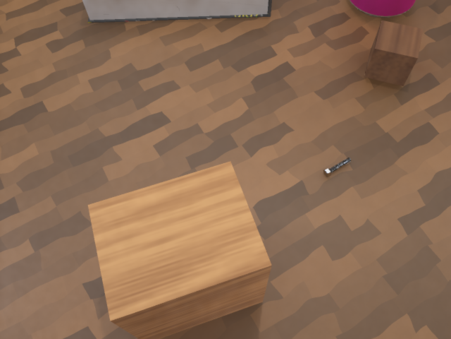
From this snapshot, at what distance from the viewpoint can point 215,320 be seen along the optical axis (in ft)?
0.721

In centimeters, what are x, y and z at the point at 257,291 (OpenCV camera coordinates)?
(1.5, 5.7, 19.6)

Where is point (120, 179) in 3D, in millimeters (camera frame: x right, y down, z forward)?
(-66, 6, 262)

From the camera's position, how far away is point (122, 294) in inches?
6.28

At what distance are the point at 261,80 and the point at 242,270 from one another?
0.554 feet

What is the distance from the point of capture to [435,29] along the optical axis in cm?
31.6

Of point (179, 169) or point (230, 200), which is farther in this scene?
point (179, 169)

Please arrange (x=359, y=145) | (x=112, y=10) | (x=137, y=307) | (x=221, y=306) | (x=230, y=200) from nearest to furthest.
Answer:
(x=137, y=307)
(x=230, y=200)
(x=221, y=306)
(x=359, y=145)
(x=112, y=10)

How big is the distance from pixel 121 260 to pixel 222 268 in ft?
0.131

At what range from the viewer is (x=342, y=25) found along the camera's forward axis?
0.321 meters

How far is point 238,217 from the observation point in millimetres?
173

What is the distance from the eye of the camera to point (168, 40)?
0.318 m

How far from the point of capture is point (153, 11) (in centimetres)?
32.3

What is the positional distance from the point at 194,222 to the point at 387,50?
0.182 m

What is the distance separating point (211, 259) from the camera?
0.541 feet

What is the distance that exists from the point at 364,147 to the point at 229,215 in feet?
0.435

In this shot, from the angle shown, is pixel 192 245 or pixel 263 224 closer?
pixel 192 245
